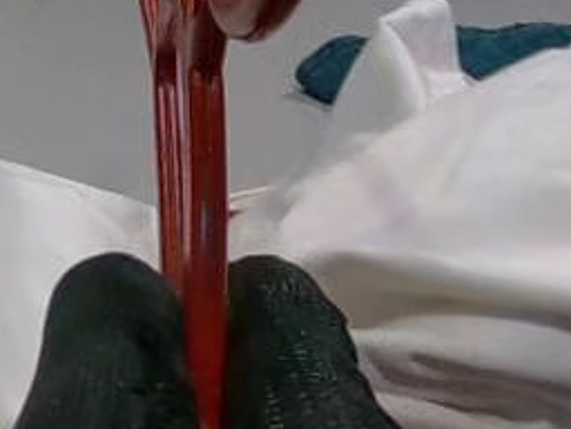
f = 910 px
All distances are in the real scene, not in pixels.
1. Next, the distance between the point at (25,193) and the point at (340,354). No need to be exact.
Just about 0.19m.
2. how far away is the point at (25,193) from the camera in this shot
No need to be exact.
The point at (25,193) sits about 0.25m away.
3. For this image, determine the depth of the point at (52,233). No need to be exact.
Roughly 0.24m from the viewpoint.
